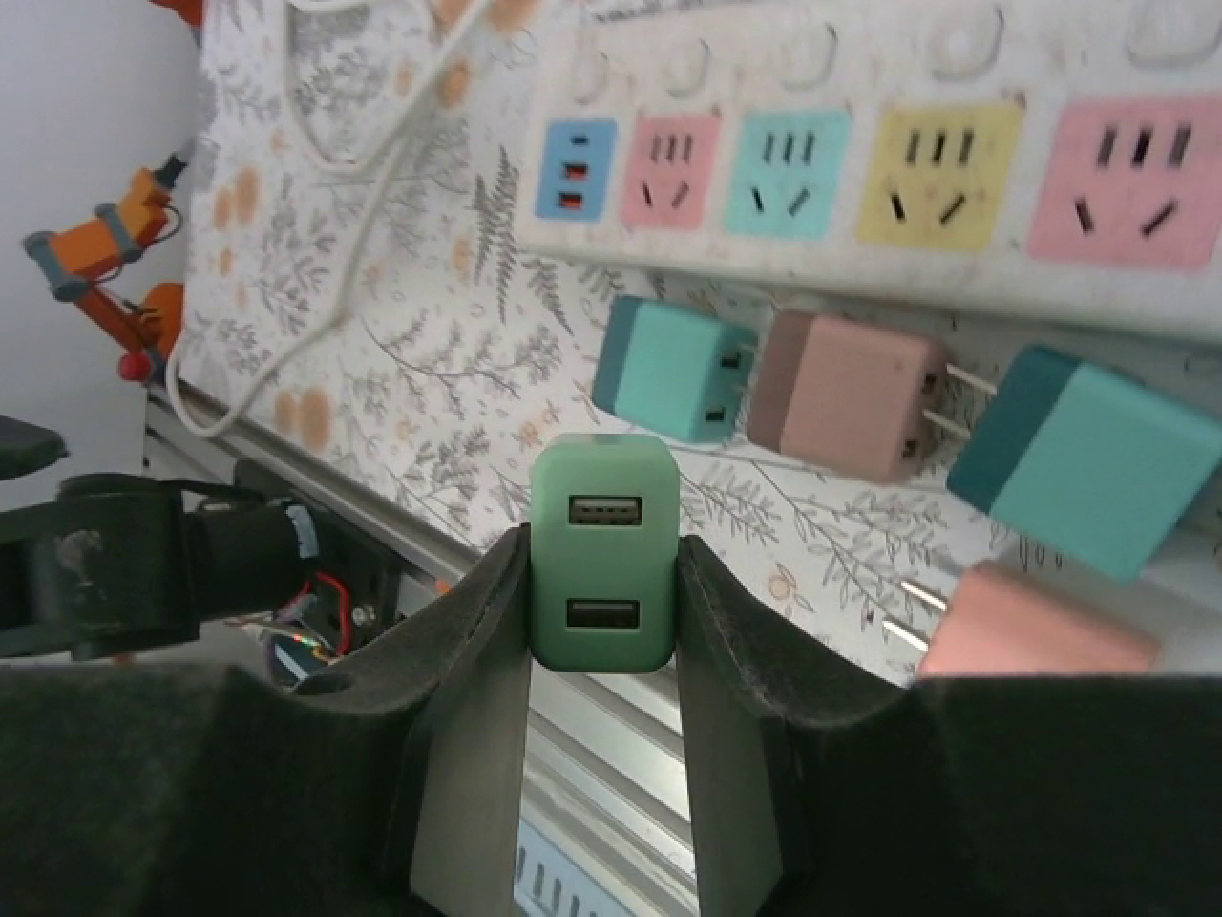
In standard image coordinates, is the x value of the brown plug at pixel (850,392) less than half the image width?
[A] yes
[B] no
-> B
If the salmon plug at pixel (1033,621) were nudged slightly to the left from the camera's view, would the salmon plug at pixel (1033,621) and the green plug at pixel (604,554) end up closer together or further apart?
[A] closer together
[B] further apart
-> A
If you trim the photo inward from its left edge, which gets cut off first, the brown plug at pixel (850,392) or the green plug at pixel (604,554)?
[A] the green plug
[B] the brown plug
-> A
If a cloth were dragged sideways across the view toward the right, which would be the final one it met, the teal plug at pixel (669,369) or the salmon plug at pixel (1033,621)?
[A] the teal plug
[B] the salmon plug
-> B
In a depth map where nearer surfaces are rendered brighter, which of the green plug at pixel (604,554) or the teal plug at pixel (669,369) would appear darker?
[A] the green plug
[B] the teal plug
-> B
